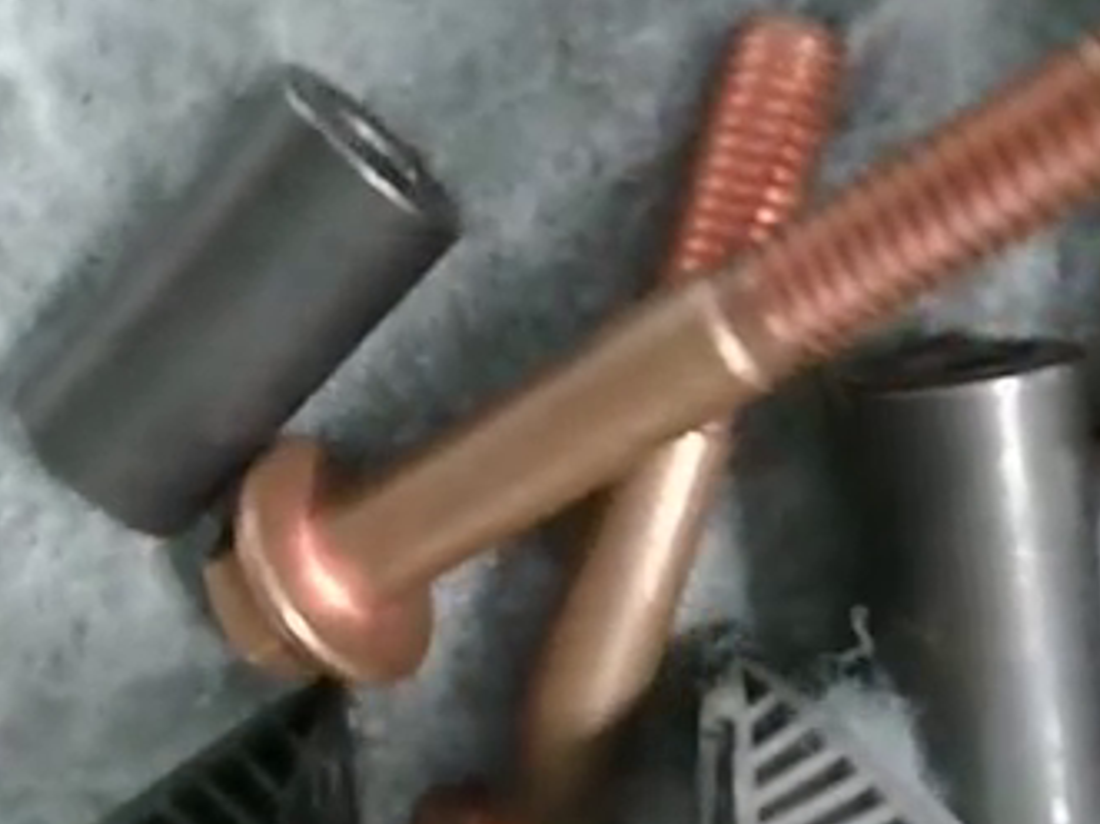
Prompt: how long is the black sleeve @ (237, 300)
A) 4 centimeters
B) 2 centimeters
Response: A) 4 centimeters

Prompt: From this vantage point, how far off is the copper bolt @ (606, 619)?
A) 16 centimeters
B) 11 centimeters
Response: B) 11 centimeters

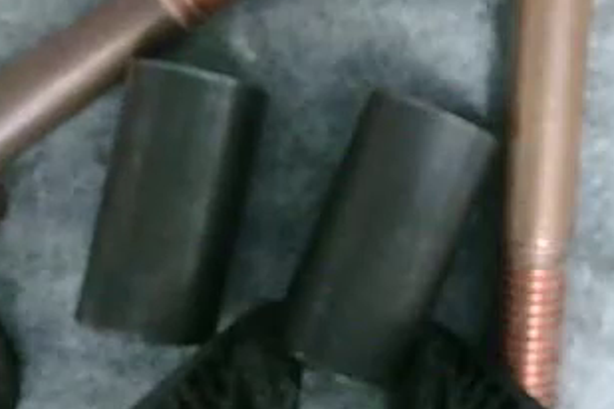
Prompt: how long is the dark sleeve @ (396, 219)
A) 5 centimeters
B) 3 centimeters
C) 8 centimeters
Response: B) 3 centimeters

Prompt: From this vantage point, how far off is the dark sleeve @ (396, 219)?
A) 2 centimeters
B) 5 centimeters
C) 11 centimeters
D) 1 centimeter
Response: C) 11 centimeters

